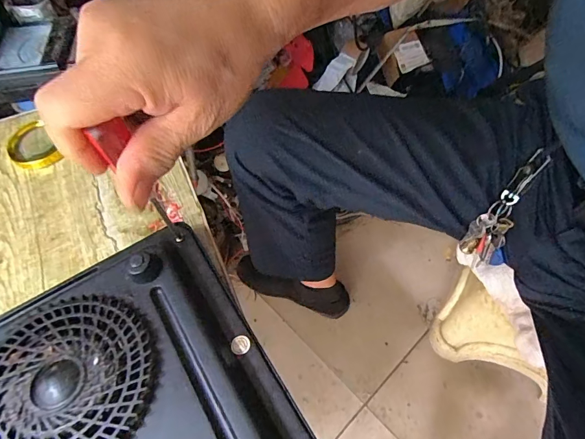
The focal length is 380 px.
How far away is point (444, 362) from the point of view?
2.442 ft

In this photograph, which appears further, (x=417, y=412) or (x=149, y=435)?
(x=417, y=412)

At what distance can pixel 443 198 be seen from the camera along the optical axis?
44.8cm

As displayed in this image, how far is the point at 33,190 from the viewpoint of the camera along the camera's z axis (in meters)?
0.44

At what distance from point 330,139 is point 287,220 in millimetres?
143

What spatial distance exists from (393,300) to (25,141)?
0.70m

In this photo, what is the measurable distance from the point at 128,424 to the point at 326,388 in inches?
21.77

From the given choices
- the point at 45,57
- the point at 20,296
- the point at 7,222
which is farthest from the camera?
the point at 45,57

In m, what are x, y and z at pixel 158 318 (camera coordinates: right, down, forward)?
(-0.102, 0.076, 0.296)

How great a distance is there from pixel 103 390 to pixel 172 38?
0.745 ft

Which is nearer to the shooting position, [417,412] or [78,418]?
[78,418]

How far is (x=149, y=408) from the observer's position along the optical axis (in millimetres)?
262

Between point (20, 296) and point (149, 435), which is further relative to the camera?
point (20, 296)

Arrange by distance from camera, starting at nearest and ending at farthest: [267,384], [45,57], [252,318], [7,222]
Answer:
[267,384] → [7,222] → [45,57] → [252,318]

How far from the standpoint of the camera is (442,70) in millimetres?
1044

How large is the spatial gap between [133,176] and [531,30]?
62.54 inches

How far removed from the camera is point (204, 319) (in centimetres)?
31.9

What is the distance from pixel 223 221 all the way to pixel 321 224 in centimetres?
38.4

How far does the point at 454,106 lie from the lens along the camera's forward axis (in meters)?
0.46

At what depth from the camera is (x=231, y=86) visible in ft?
0.70

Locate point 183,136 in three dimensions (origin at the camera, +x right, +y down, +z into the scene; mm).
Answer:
(-59, -46, 214)

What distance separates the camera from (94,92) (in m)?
0.18

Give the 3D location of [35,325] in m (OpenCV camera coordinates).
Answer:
(-0.188, 0.078, 0.292)
